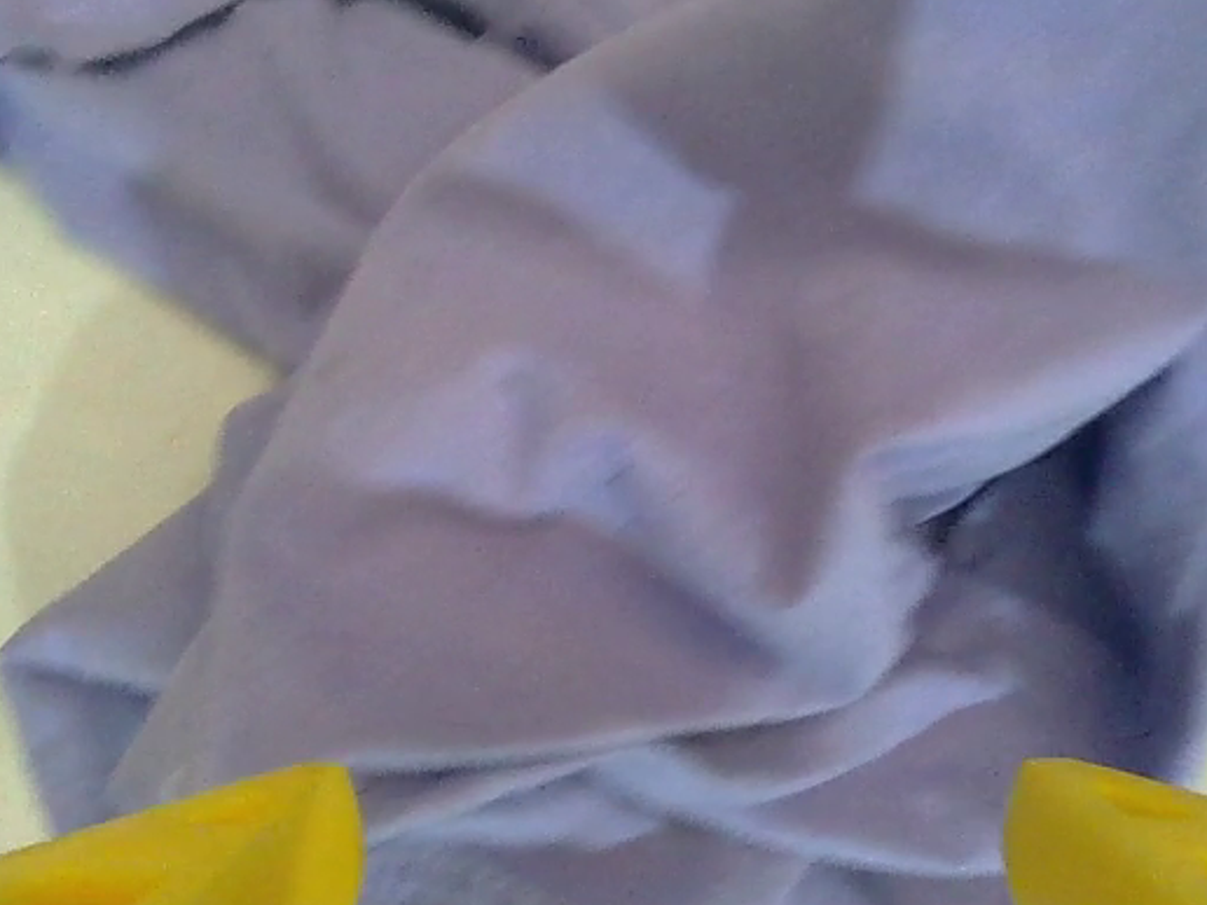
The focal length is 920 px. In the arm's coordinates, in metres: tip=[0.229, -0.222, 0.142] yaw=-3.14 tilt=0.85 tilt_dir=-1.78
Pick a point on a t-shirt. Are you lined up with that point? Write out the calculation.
T-shirt: at (691, 375)
Going straight down, the gripper lands at: (555, 823)
Offset right in the image ~ 0.009 m
Offset up in the image ~ 0.066 m
Image right, in the arm's axes = (cos(yaw), sin(yaw)) = (cos(-3.14), sin(-3.14)) = (-1.000, -0.002)
Image up, in the arm's axes = (-sin(yaw), cos(yaw)) = (0.002, -1.000)
Move = offset right * image right + offset up * image up = 0.009 * (-1.000, -0.002) + 0.066 * (0.002, -1.000) = (-0.009, -0.066) m
Target = tip + move = (0.229, -0.222) + (-0.009, -0.066) = (0.220, -0.288) m
Distance to move = sqrt((-0.009)**2 + (-0.066)**2) = 0.067 m
Lined up (within 0.02 m)? 0.067 >= 0.02, so no
